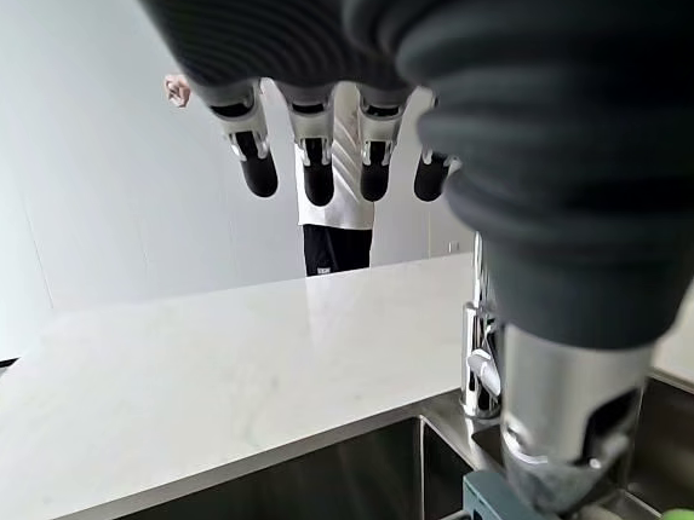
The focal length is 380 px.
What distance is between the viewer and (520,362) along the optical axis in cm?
6.4

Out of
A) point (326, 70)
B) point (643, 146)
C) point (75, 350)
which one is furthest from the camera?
point (75, 350)

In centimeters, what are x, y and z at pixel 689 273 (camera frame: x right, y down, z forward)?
(4.7, 0.2, 4.8)

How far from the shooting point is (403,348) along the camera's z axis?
0.626m

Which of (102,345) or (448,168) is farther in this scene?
(102,345)

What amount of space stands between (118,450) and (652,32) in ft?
1.749

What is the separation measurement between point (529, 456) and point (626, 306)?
0.130ft

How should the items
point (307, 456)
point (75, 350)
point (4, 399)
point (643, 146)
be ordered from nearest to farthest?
point (643, 146) → point (307, 456) → point (4, 399) → point (75, 350)

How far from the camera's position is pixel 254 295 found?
98.8cm

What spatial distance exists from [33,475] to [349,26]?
0.529 meters

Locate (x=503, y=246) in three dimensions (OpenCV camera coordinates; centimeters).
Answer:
(2.3, -0.2, 5.4)

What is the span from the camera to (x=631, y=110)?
4.0 centimetres

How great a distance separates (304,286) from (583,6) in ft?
3.437

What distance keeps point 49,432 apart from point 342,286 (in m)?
0.696

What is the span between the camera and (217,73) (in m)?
0.085

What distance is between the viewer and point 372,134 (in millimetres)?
168

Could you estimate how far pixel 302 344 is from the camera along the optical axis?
26.26 inches

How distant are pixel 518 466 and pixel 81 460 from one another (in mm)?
495

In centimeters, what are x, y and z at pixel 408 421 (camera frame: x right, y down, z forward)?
(6.9, 18.0, 40.9)

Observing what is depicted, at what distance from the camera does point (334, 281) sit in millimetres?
1125

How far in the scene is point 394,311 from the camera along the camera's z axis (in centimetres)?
81.6

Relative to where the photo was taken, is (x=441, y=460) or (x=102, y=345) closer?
(x=441, y=460)

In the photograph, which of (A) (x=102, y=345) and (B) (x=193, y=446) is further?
(A) (x=102, y=345)
